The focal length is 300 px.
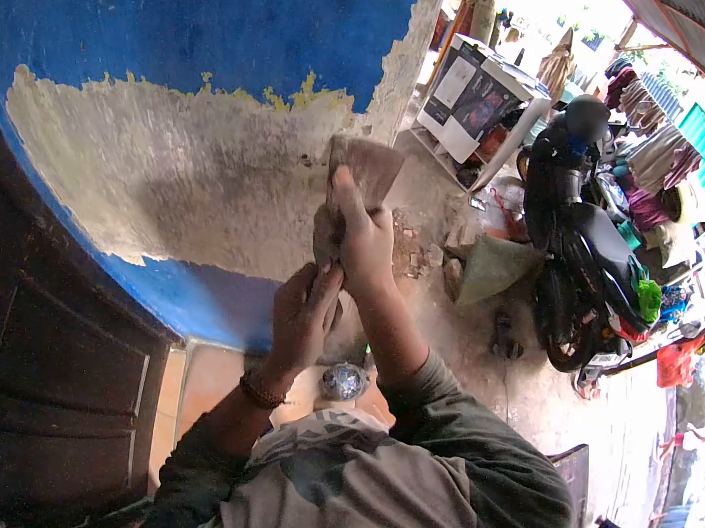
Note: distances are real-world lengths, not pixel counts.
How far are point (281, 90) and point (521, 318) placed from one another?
1759 millimetres

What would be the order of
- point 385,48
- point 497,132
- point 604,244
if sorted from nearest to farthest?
point 385,48
point 604,244
point 497,132

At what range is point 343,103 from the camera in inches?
9.24

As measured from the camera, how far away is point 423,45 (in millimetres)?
178

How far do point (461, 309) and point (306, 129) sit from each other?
1462 millimetres

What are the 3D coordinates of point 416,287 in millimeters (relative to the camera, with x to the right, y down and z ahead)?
(339, 124, 1574)

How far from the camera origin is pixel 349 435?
0.339 meters

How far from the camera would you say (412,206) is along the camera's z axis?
178.1cm

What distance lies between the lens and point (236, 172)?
317mm

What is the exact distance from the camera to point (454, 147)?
1876 millimetres

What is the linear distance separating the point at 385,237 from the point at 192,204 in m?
0.277

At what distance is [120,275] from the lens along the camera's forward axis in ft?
2.039

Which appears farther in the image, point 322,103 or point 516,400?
point 516,400

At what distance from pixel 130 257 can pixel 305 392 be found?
952mm

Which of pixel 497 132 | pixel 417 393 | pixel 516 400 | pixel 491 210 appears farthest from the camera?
pixel 491 210

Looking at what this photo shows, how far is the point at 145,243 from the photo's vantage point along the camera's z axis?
19.02 inches

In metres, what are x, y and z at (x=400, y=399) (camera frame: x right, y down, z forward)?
(0.057, 0.165, 0.341)

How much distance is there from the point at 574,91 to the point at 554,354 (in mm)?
2416

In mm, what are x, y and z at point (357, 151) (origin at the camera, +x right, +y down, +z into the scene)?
(5, -105, 270)

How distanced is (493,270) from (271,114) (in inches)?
62.29

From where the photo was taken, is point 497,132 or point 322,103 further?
point 497,132

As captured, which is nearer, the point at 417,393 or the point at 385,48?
the point at 385,48

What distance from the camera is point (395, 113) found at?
0.782 feet
